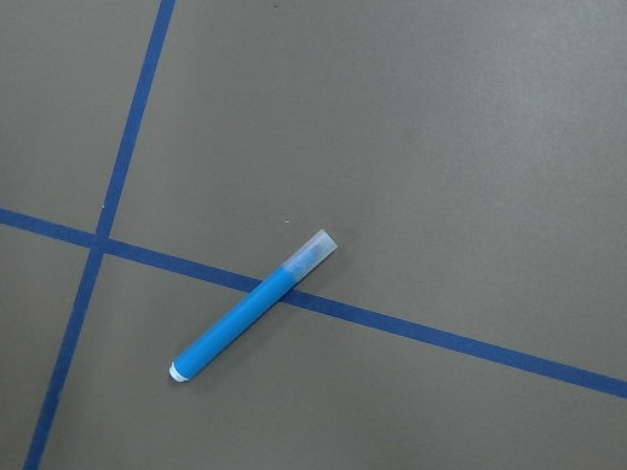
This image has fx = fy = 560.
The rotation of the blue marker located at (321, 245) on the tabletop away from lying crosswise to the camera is 42 deg.
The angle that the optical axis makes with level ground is 82 deg.
